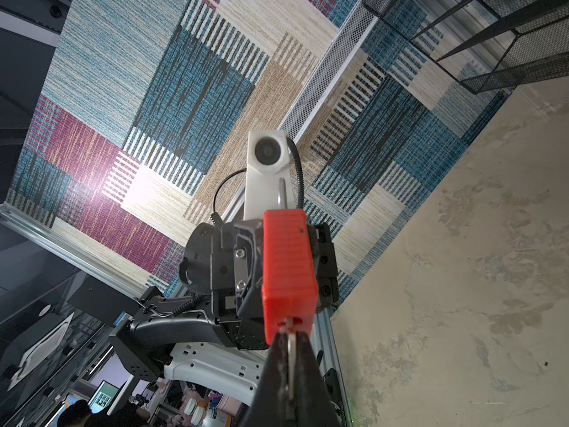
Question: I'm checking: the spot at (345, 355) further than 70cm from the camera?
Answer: No.

